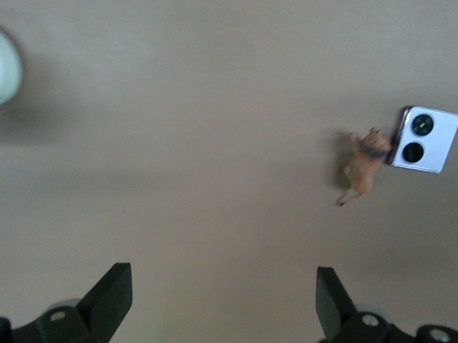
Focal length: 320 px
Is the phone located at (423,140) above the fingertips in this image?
Yes.

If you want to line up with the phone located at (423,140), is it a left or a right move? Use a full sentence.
For alignment with the phone located at (423,140), the direction of travel is right.

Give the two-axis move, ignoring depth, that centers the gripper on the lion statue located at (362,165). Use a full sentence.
For the TCP to aim directly at the lion statue located at (362,165), the required in-plane correction is 16.3 cm to the right and 4.2 cm up.

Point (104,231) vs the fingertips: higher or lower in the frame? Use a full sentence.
In the frame, point (104,231) appears higher than the fingertips.

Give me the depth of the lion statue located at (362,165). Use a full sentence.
Along the camera's viewing axis, the lion statue located at (362,165) is 40.6 cm out.

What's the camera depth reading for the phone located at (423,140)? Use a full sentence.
The camera sees the phone located at (423,140) at a depth of 43.3 cm.

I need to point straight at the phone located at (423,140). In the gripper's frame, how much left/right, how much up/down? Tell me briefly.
You'd move 25.9 cm to the right and 7.3 cm up.

